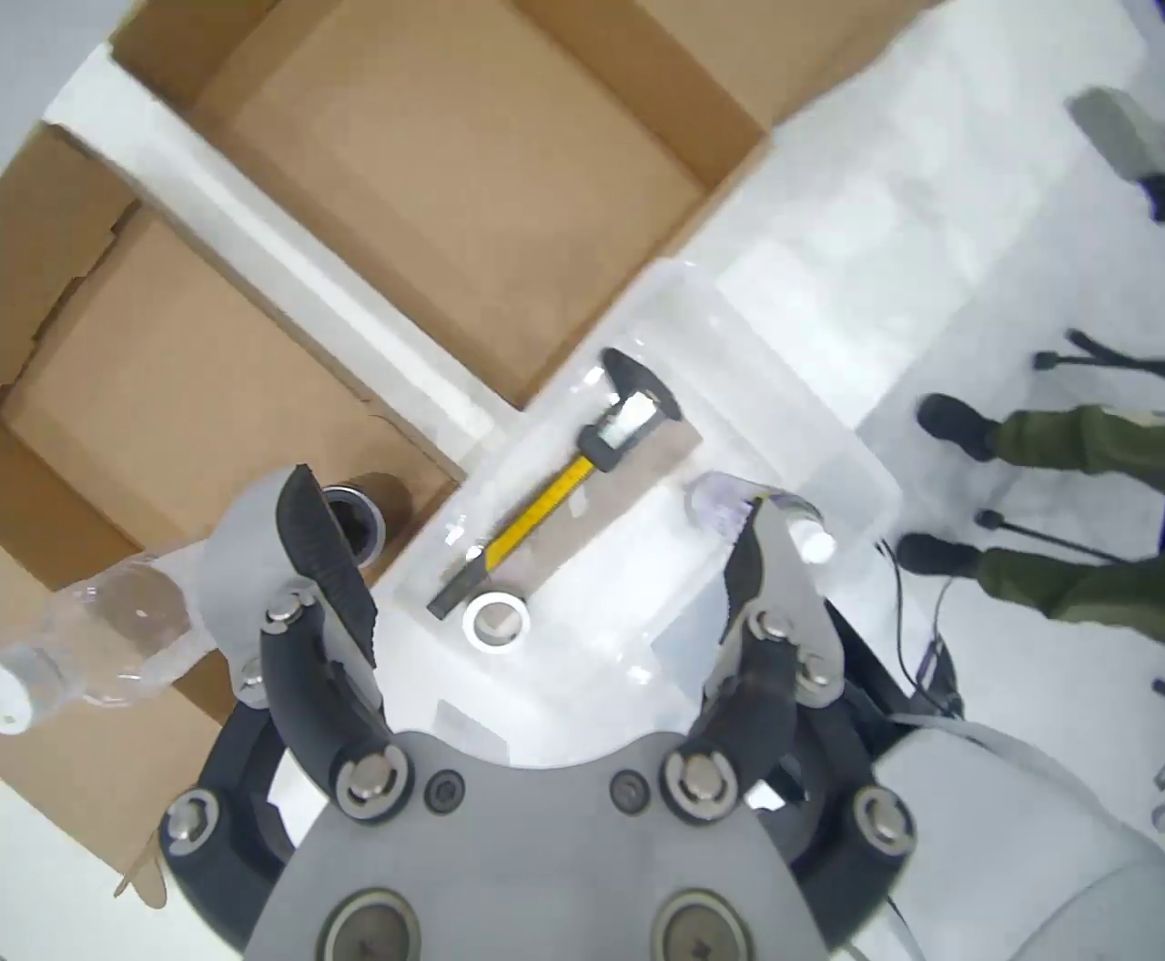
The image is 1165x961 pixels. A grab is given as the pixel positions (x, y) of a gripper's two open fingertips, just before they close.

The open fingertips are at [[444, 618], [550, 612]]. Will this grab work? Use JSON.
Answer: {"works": true}

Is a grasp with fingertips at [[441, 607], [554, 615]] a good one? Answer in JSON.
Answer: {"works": true}

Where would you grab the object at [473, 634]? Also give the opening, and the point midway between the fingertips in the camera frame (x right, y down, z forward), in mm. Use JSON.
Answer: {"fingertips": [[451, 613], [542, 619]], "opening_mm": 68, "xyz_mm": [-41, 99, 329]}

